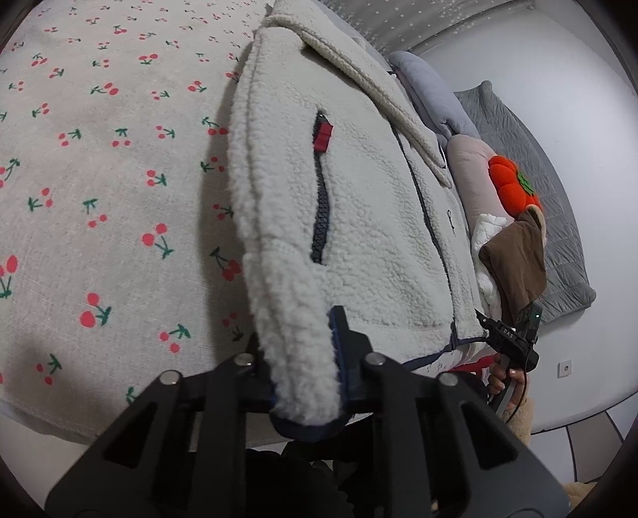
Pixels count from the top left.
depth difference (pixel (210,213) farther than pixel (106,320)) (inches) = 1.6
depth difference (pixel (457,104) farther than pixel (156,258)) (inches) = 32.3
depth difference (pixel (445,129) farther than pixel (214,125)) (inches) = 26.6
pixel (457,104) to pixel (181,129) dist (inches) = 53.7
